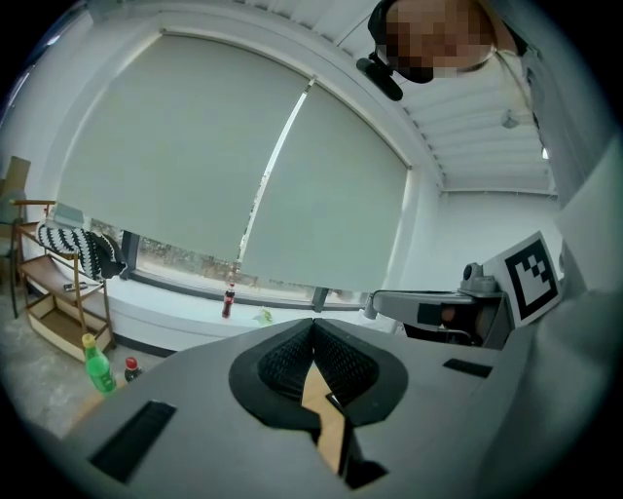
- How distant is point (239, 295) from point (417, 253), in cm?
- Approx. 249.8cm
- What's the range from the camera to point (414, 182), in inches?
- Approx. 78.1in
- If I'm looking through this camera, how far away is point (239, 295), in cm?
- Approx. 120.4cm
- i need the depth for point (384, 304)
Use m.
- Approx. 0.153m
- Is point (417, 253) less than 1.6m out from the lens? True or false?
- False
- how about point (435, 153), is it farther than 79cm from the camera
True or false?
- True
